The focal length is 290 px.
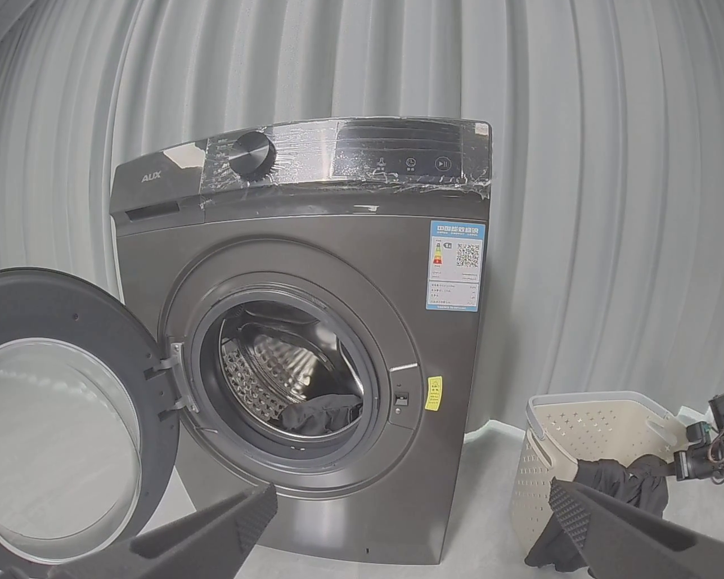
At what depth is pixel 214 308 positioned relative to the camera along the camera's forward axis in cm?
43.3

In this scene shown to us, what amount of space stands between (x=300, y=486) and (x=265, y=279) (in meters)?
0.384

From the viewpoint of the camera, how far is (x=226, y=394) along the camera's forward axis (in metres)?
0.531

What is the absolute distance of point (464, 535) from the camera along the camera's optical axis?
543 millimetres

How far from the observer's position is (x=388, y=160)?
34.5 centimetres

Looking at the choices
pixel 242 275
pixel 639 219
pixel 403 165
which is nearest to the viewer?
pixel 403 165

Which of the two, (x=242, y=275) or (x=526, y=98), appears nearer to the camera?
(x=242, y=275)

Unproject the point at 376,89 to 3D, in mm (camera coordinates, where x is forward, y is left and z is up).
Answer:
(817, -25, 610)

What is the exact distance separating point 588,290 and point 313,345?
92.1 centimetres

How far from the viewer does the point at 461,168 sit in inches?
12.97

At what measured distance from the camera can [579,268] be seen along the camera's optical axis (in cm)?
85.1

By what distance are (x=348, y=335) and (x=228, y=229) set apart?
0.737ft

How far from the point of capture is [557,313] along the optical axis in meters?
0.836

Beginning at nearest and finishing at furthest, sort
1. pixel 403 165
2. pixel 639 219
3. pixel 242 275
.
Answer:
pixel 403 165 → pixel 242 275 → pixel 639 219

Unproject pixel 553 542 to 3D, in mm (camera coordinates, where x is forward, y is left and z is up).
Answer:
(340, -347, -465)

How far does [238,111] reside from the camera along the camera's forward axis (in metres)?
0.890

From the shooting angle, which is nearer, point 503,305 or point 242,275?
point 242,275

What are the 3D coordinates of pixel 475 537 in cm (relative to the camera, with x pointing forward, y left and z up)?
(53.5, -27.0, -61.9)

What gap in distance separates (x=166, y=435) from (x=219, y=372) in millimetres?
150

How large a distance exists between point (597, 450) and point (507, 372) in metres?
0.436

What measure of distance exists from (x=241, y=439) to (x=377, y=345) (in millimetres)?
322

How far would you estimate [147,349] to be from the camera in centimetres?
41.3

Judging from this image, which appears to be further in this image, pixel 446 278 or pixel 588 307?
pixel 588 307
